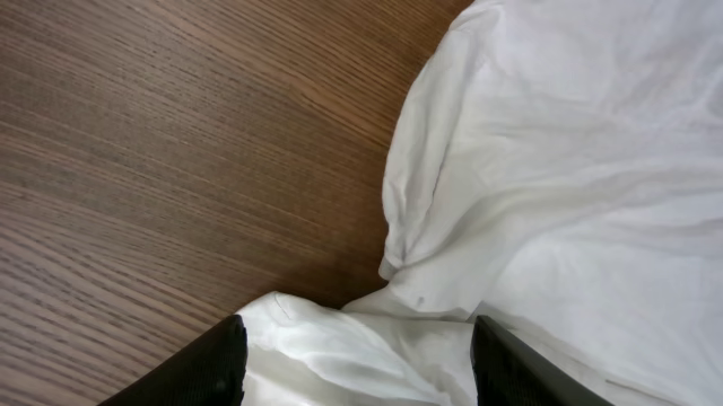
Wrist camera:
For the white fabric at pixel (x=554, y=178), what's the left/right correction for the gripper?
Looks like 12.0 centimetres right.
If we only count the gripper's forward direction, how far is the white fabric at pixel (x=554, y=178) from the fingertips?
Still 14.0 centimetres.
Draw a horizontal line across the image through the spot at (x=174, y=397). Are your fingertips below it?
No.
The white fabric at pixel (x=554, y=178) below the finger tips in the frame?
No.
